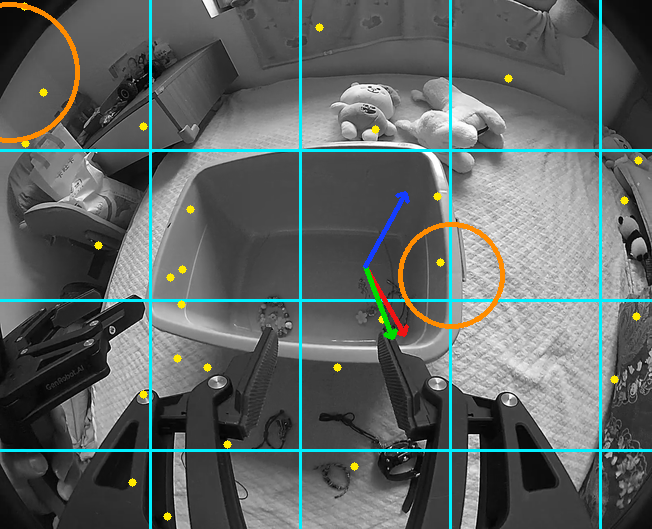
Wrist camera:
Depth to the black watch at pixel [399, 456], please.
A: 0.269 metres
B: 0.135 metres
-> A: 0.269 metres
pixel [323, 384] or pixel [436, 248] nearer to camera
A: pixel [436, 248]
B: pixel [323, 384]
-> A: pixel [436, 248]
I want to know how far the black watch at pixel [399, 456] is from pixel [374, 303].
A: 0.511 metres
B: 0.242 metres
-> B: 0.242 metres
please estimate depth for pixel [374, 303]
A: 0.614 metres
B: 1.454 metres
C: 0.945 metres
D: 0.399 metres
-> D: 0.399 metres
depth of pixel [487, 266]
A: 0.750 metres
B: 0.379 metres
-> B: 0.379 metres
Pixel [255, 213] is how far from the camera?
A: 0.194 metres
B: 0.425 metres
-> B: 0.425 metres
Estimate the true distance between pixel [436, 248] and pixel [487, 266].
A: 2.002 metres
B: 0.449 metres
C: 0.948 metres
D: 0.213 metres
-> D: 0.213 metres
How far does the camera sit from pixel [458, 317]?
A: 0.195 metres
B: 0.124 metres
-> A: 0.195 metres
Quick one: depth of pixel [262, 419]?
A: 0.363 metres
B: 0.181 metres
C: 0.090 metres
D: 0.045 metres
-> A: 0.363 metres
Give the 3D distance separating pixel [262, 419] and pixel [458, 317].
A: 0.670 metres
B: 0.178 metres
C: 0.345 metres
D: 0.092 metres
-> C: 0.345 metres
